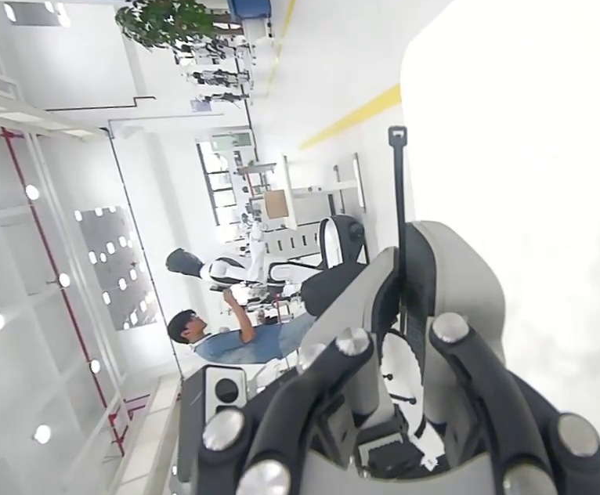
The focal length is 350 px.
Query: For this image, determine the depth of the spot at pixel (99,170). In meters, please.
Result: 6.39
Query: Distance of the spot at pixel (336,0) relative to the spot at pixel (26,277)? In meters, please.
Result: 5.03
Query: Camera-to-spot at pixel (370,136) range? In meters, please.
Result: 2.43
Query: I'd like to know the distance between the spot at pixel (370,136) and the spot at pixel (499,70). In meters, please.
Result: 2.28
